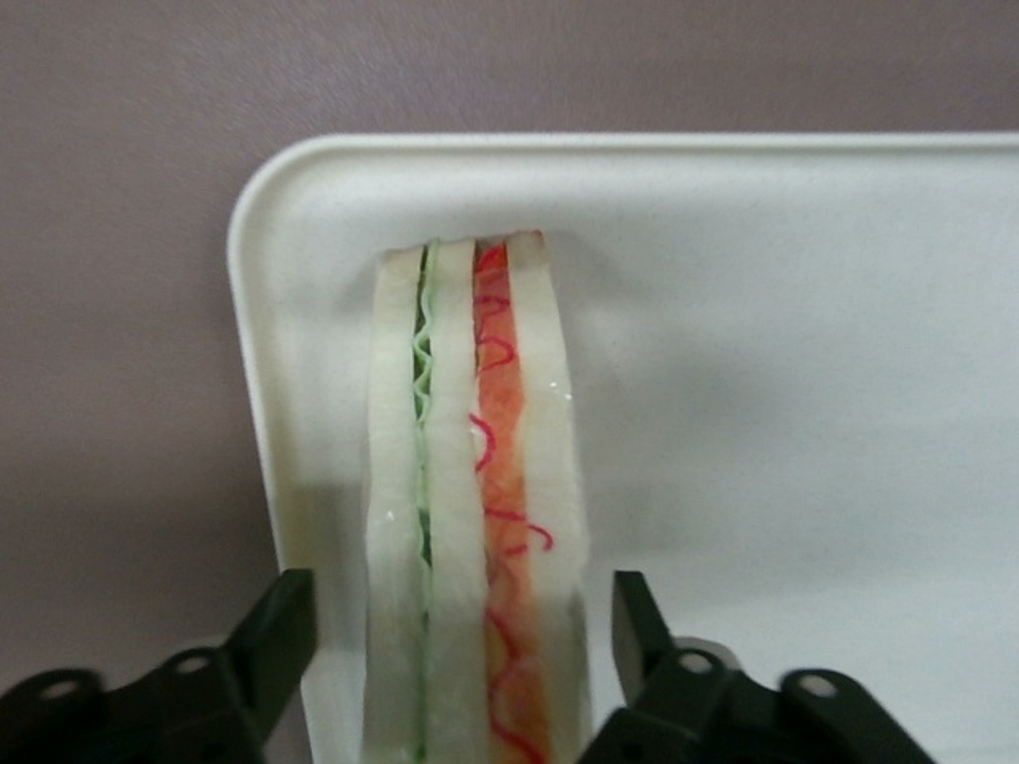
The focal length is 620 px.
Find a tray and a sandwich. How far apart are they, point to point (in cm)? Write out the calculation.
Tray: at (796, 400), depth ≈ 20.7 cm
Sandwich: at (476, 495), depth ≈ 14.1 cm
Difference across the image ≈ 10.6 cm
Depth difference = 20.7 - 14.1 = 6.6 cm
Distance = √(difference across the image² + depth difference²) = √(10.6² + 6.6²) = 12.5 cm
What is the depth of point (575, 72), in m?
0.170
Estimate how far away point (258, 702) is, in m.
0.120
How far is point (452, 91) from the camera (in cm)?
17.0
